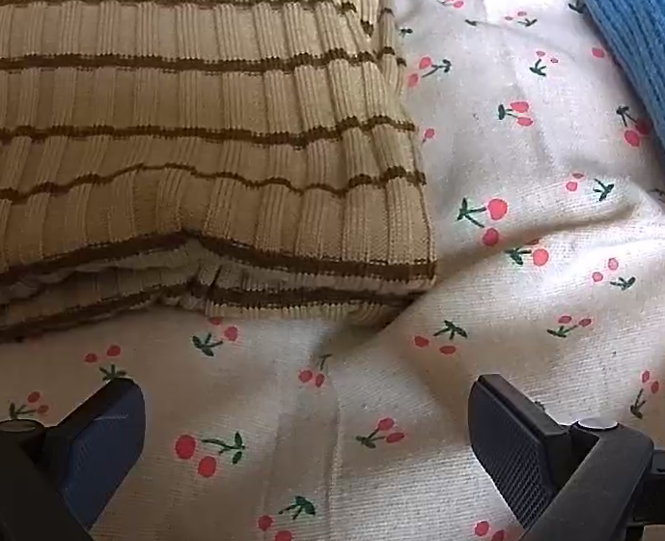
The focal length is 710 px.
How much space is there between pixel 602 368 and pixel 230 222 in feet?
0.34

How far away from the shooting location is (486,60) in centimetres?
25.0

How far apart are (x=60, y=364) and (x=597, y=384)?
146mm

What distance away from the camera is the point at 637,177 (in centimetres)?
22.1

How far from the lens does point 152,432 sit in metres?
0.18

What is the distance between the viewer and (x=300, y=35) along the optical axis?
0.22m

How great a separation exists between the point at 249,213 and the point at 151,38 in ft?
0.27

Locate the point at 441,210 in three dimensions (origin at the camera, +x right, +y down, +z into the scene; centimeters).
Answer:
(3.3, -1.8, 21.5)

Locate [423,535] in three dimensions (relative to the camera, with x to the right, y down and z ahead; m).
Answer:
(0.021, 0.063, 0.161)

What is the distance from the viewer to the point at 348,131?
0.21 meters

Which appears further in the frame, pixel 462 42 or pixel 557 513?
pixel 462 42

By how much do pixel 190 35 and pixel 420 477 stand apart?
154 mm

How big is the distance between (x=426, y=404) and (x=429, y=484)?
22 mm

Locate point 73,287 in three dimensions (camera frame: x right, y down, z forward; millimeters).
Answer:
(-72, 5, 194)

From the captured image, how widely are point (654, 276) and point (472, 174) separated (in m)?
0.06

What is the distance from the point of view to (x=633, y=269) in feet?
0.66

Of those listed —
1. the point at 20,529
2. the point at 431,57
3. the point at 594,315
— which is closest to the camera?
the point at 20,529

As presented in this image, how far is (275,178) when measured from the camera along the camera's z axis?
8.08 inches

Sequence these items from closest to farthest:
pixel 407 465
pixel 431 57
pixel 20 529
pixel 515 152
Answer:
1. pixel 20 529
2. pixel 407 465
3. pixel 515 152
4. pixel 431 57

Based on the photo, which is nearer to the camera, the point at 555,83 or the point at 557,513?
the point at 557,513

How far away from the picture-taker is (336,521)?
16.2cm

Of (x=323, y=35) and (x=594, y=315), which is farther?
(x=323, y=35)

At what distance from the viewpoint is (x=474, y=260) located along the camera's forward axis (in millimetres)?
205
